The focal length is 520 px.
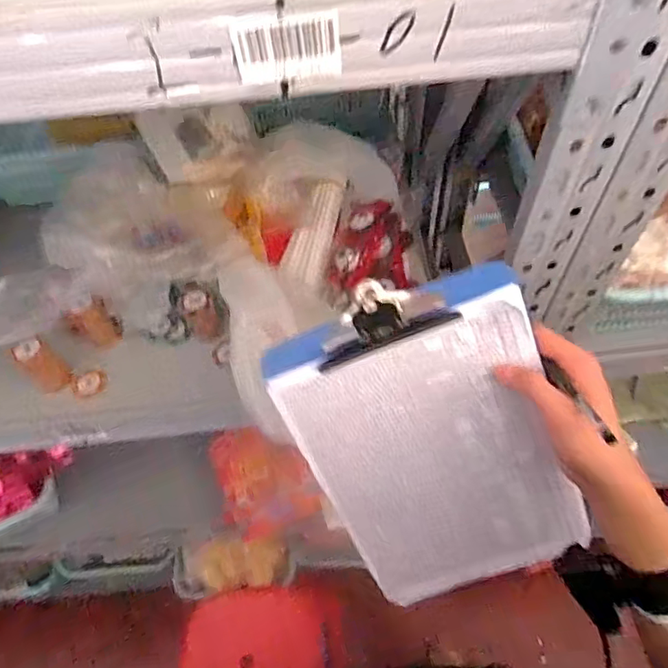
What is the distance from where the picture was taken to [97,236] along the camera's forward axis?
22.82 inches

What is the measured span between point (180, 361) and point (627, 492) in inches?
19.35

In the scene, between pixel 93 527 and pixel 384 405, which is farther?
pixel 93 527

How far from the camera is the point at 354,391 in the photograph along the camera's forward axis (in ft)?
1.404

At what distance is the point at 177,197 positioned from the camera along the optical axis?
0.643m

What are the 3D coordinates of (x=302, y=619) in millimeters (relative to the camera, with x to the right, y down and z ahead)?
(-63, 566, 1028)

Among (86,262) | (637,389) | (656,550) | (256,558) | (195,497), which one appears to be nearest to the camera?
(656,550)

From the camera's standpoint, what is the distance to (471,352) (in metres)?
0.414

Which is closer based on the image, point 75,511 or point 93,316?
point 93,316

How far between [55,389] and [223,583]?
80.7cm

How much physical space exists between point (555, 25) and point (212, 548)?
1.233m

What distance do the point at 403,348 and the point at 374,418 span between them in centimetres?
6.8

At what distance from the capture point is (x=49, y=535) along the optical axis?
1.312 metres

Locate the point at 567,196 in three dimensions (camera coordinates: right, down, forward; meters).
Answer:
(0.168, -0.099, 0.373)

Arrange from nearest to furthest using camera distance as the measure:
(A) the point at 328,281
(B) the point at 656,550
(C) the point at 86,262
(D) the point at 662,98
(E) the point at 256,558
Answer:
(D) the point at 662,98, (B) the point at 656,550, (C) the point at 86,262, (A) the point at 328,281, (E) the point at 256,558

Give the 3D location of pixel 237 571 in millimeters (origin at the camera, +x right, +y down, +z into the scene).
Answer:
(-228, 561, 1224)

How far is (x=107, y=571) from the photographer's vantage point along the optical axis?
137.3 centimetres

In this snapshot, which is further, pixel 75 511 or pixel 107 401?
pixel 75 511

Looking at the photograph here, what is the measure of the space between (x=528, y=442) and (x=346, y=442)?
0.157 metres

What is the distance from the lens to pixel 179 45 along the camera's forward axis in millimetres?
265

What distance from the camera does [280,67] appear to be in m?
0.277

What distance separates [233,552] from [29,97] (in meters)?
1.142

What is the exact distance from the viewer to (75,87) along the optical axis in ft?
0.933
